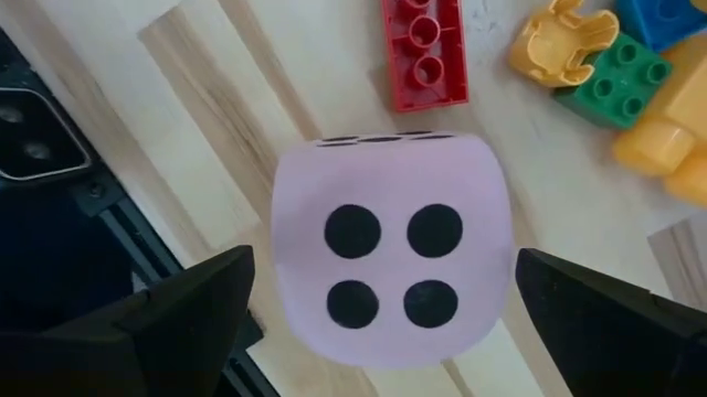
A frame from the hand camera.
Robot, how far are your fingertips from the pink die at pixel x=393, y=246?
Around 10 millimeters
